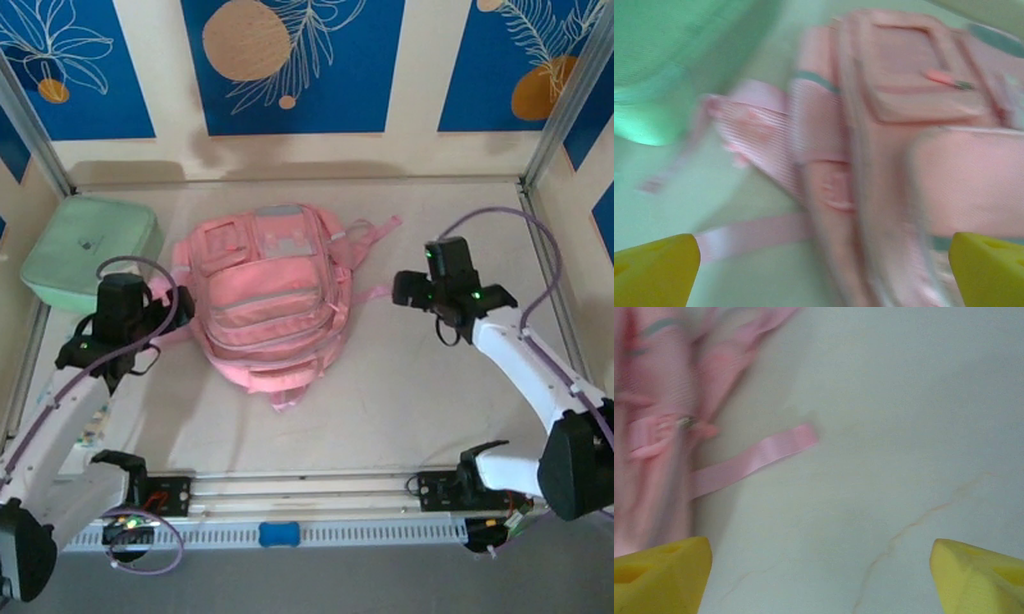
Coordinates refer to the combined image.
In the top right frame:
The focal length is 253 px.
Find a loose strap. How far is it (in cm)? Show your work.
Location: (752, 233)
Edge pixels: (751, 220), (757, 249)
Size in pixels = √((757 - 751)² + (249 - 220)²) = 30 px
Physical size ≈ 2.6 cm
Distance from the camera = focal length × physical size / size in pixels = 253 × 2.6 / 30 = 21.9 cm
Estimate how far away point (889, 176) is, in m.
0.214
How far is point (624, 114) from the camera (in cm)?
17.7
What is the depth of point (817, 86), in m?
0.257
